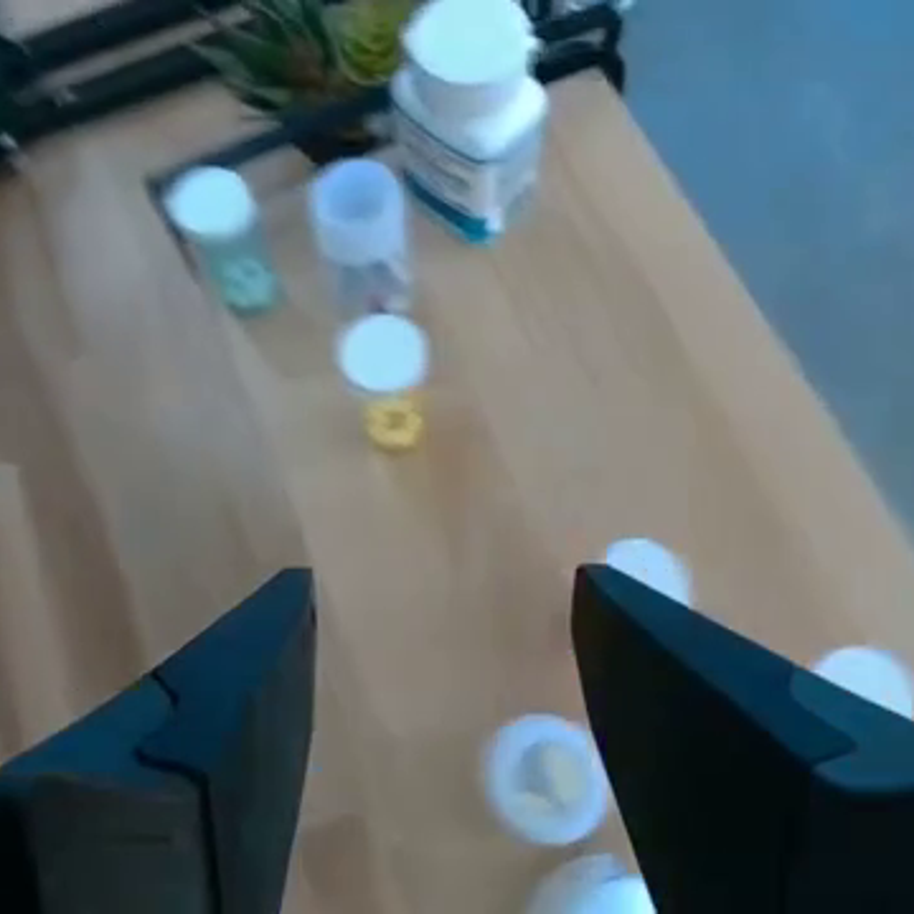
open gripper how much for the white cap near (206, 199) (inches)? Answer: about 1.2 in
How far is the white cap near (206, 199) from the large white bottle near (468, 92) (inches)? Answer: about 3.7 in
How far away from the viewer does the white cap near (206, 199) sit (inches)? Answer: about 10.9 in
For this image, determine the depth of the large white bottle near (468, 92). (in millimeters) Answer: about 265 mm
